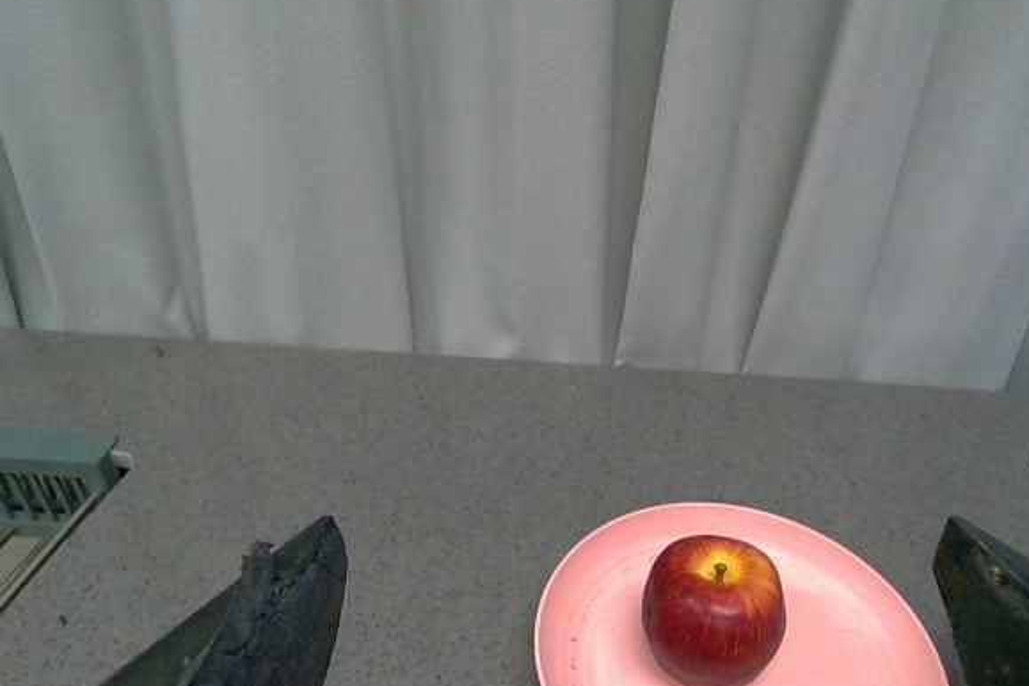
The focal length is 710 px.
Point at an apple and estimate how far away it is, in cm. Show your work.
Pixel: (713, 612)
Edge pixels: (642, 615), (784, 615)
Apparent size = 784 − 642 = 142 px
True size ≈ 7.3 cm
Distance = focal length × true size / apparent size = 710 × 7.3 / 142 = 36.5 cm
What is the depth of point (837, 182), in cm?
59.1
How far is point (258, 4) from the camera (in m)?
0.543
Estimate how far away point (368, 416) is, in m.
0.610
